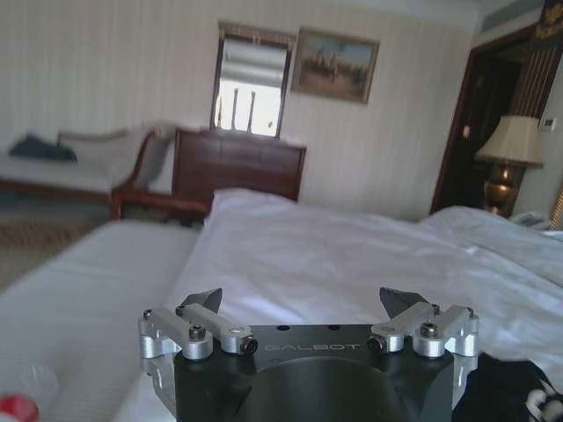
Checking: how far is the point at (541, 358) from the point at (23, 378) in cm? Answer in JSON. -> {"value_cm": 89.0}
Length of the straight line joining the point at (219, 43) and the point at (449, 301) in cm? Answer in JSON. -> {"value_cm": 323.0}
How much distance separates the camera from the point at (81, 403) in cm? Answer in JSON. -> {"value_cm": 56.9}
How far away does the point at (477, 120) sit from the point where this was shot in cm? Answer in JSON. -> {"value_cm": 349.8}
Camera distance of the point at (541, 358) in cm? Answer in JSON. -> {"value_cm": 64.7}
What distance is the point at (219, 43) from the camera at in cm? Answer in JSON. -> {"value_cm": 326.8}
